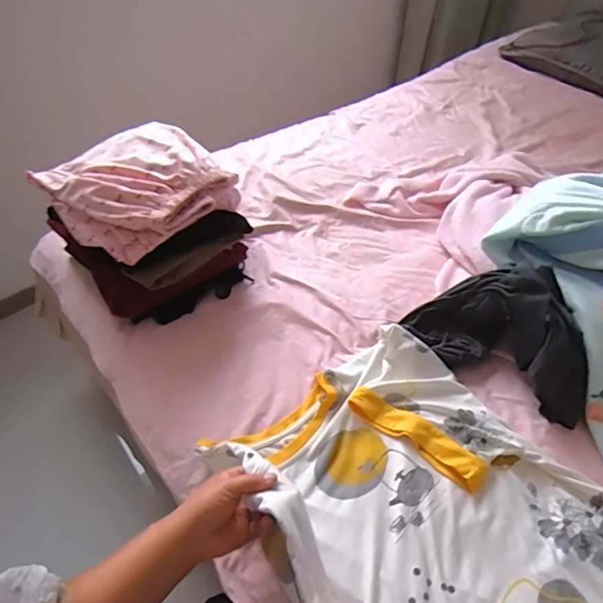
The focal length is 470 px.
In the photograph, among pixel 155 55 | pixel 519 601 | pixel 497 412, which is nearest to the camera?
pixel 519 601

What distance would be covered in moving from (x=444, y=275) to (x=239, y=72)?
4.440 feet

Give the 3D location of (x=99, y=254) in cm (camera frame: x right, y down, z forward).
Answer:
(-34.1, -7.7, 77.5)

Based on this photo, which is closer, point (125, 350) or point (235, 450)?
point (235, 450)

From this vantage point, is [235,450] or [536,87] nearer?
[235,450]

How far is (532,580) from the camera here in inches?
20.99

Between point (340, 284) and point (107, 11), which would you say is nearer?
point (340, 284)

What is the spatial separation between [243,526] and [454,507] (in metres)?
0.265

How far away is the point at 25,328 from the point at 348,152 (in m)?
1.158

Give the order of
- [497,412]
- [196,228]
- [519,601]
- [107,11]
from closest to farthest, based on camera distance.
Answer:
[519,601], [497,412], [196,228], [107,11]

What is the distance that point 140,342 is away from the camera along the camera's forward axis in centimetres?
77.2

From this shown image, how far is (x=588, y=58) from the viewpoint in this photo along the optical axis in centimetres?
141.7

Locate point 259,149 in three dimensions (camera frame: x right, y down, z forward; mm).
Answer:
(-107, -369, 1163)

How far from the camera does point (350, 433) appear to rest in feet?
2.126

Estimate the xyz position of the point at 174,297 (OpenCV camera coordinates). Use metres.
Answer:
(-0.221, -0.006, 0.804)

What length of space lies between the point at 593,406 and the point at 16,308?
1.548 m

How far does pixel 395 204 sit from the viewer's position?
99.1 cm

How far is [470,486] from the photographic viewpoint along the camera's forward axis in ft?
1.953

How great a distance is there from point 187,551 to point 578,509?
0.464m

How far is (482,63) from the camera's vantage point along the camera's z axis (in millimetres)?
1535

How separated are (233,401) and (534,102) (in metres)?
1.217

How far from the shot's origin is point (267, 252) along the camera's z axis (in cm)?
89.3

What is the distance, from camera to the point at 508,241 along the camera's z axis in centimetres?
76.4
